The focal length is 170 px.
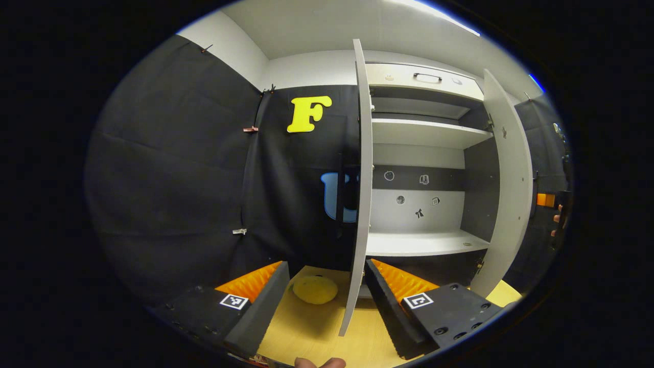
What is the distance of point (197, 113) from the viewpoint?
556mm

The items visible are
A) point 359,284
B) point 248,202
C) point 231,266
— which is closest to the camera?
point 359,284

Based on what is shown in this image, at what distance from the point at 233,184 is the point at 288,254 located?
63.2cm

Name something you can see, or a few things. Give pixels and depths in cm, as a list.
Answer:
- white cabinet (424, 133): 50.7 cm
- yellow round coaster (314, 289): 55.9 cm

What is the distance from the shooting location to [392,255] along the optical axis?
430 millimetres

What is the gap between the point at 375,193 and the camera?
71.8 cm

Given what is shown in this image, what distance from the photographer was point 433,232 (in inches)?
23.75

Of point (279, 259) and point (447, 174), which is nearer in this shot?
point (447, 174)

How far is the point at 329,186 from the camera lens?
0.984 meters

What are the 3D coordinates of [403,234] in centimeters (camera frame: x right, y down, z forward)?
(32.5, 22.9, 60.5)

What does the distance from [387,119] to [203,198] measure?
2.919 feet

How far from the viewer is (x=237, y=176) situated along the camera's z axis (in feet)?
2.914

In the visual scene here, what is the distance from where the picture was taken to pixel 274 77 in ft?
3.735

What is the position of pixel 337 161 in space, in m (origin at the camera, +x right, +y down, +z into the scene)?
(0.074, -0.176, 0.979)

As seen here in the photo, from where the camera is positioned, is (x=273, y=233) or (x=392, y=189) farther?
(x=273, y=233)

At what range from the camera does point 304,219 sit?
1.002m

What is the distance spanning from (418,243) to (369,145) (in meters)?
0.496

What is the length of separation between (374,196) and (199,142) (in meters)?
0.913
